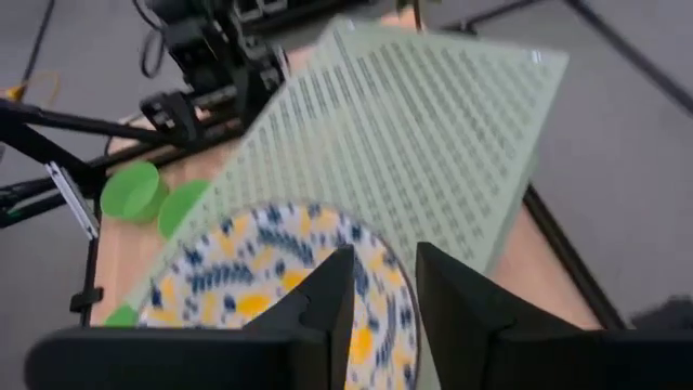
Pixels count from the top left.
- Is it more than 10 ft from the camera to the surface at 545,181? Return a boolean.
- False
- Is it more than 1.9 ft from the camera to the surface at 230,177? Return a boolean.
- False
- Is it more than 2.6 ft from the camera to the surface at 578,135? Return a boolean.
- True
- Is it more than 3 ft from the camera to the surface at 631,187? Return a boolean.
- True
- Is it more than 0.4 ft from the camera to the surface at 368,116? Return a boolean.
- True
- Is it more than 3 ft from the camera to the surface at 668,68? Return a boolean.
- True
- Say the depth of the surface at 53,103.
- The camera is 7.6 ft from the surface at 53,103.
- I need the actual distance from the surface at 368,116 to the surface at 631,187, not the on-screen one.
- Estimated: 5.4 ft.
